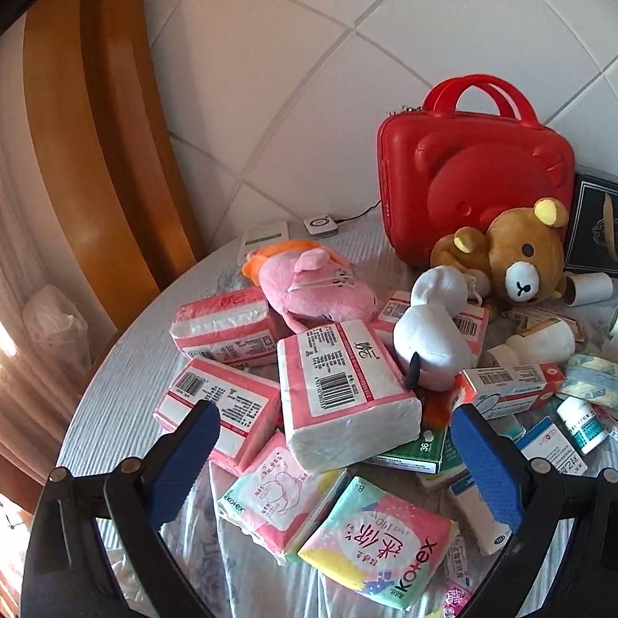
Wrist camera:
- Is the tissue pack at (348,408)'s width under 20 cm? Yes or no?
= Yes.
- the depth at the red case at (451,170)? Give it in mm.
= 300
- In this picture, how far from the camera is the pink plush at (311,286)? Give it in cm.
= 26
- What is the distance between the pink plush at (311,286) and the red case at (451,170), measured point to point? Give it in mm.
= 228
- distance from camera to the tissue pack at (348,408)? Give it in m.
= 0.17
